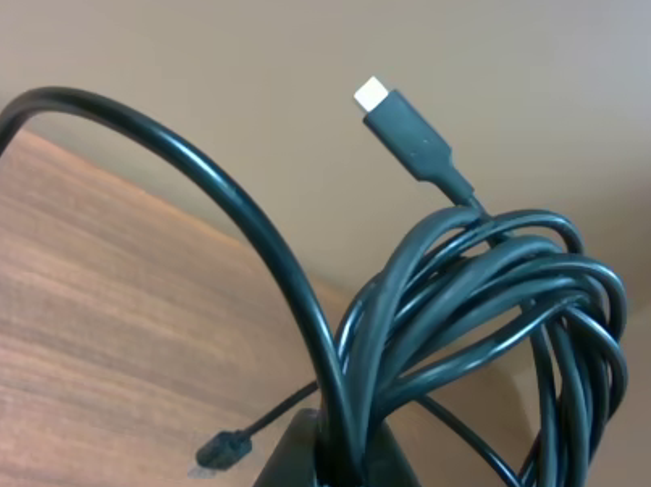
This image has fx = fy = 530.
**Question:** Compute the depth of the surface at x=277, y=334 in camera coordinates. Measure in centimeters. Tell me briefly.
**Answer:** The depth of the surface at x=277, y=334 is 61.8 centimeters.

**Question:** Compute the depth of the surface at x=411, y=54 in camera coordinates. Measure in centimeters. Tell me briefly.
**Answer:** The depth of the surface at x=411, y=54 is 53.1 centimeters.

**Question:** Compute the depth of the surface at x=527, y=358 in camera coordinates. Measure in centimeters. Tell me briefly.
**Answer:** The depth of the surface at x=527, y=358 is 92.7 centimeters.

